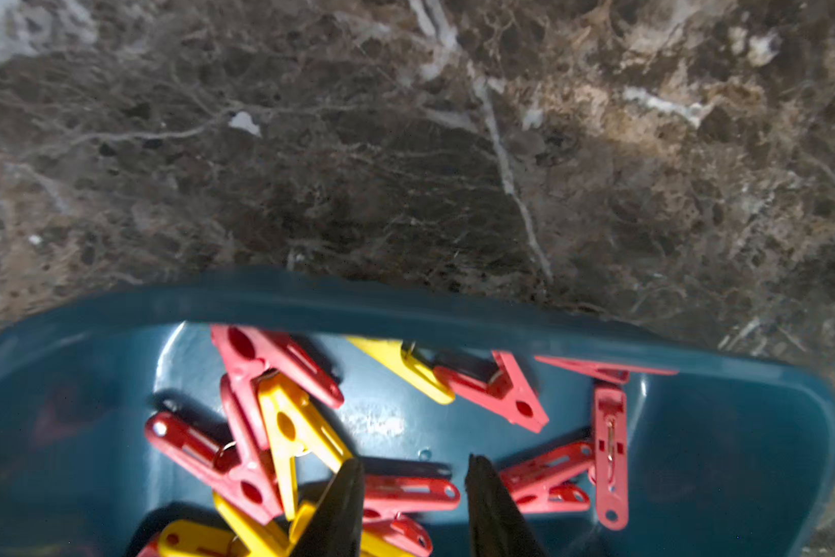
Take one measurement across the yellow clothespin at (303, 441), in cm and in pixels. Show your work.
True span ≈ 2.4 cm
Edge pixels: (270, 449), (336, 434)
Apparent span = sqrt((336 - 270)^2 + (449 - 434)^2) = 68 px
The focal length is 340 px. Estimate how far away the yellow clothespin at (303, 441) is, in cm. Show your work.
Distance = focal length * true span / apparent span = 340 * 2.4 / 68 = 12.0 cm
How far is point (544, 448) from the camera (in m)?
0.168
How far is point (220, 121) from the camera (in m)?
0.107
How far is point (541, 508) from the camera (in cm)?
16.0
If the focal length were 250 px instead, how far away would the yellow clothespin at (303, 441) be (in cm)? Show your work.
Distance = focal length * true span / apparent span = 250 * 2.4 / 68 = 8.8 cm
